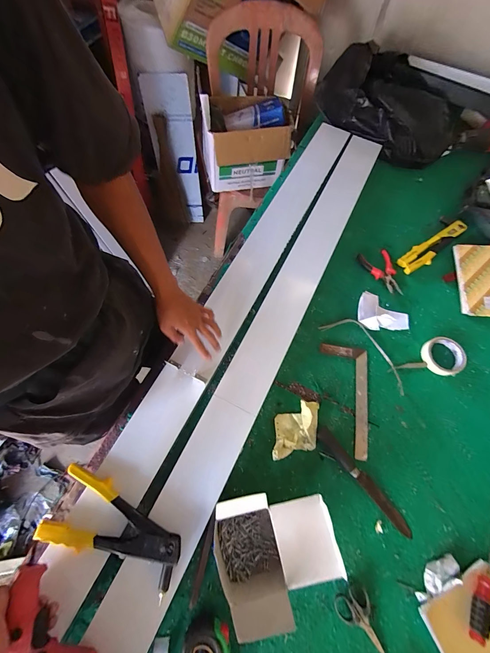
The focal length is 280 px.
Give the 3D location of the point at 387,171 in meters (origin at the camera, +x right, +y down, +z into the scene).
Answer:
(0.476, -0.519, 0.921)

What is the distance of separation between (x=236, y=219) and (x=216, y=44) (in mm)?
735

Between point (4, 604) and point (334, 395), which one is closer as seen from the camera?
point (4, 604)

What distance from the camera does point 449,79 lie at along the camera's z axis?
96.7cm

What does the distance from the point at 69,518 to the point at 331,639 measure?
52.1 cm

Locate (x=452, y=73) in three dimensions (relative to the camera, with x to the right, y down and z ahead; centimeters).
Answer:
(72.3, -88.4, 96.2)

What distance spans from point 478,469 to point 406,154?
3.038 feet

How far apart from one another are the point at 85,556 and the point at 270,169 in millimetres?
1287

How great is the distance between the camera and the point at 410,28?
104.3 cm

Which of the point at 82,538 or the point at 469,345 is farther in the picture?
the point at 469,345

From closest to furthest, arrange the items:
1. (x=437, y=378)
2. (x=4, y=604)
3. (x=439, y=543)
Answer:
(x=4, y=604), (x=439, y=543), (x=437, y=378)

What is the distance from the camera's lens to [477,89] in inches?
38.08

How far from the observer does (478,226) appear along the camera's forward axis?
0.82 meters

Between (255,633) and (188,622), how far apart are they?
18.3 centimetres

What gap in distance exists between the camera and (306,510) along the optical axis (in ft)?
1.53

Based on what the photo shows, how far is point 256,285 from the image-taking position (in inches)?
62.12

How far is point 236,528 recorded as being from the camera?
0.52m

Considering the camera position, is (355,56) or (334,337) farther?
(355,56)

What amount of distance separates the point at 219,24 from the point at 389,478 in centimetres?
146.8

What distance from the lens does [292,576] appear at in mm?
439

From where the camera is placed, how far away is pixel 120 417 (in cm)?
60.5

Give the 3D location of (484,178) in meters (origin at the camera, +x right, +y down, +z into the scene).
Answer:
(0.707, -0.436, 0.814)

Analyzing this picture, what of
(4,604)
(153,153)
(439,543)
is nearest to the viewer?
(4,604)
